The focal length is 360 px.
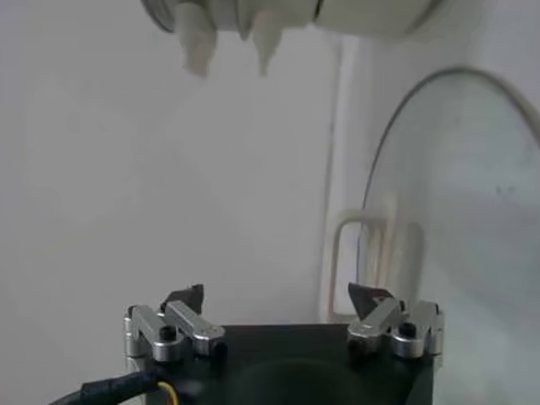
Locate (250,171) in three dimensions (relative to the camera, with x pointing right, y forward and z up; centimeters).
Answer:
(-3.6, 64.4, 5.5)

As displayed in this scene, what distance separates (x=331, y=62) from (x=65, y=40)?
1.499ft

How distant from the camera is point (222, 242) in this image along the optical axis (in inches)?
26.14

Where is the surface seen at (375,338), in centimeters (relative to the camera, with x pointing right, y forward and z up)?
(4.5, 15.4, -5.8)

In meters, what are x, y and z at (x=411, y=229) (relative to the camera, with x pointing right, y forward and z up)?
(0.115, 0.298, -0.022)

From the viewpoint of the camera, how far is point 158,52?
610mm

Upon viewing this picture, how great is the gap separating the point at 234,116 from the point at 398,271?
412 mm

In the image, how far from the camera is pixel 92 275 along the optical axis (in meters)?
0.67

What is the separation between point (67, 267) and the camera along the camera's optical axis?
0.67m

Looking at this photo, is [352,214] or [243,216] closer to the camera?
[352,214]

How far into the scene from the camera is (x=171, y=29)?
0.30 metres

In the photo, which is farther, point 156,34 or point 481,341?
point 156,34

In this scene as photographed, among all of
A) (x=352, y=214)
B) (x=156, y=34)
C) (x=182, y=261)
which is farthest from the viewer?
(x=182, y=261)

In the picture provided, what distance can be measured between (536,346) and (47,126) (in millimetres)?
723

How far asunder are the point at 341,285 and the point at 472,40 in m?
0.36

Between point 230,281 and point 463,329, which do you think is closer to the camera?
point 463,329

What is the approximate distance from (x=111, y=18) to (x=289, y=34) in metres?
0.30

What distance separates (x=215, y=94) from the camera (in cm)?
62.2

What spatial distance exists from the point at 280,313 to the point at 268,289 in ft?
0.17

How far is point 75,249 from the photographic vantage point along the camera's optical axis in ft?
2.18

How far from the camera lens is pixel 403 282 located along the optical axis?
30.9cm

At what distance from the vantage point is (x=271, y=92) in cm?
62.3

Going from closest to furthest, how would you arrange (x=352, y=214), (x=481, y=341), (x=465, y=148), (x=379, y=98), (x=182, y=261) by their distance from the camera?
1. (x=481, y=341)
2. (x=465, y=148)
3. (x=379, y=98)
4. (x=352, y=214)
5. (x=182, y=261)
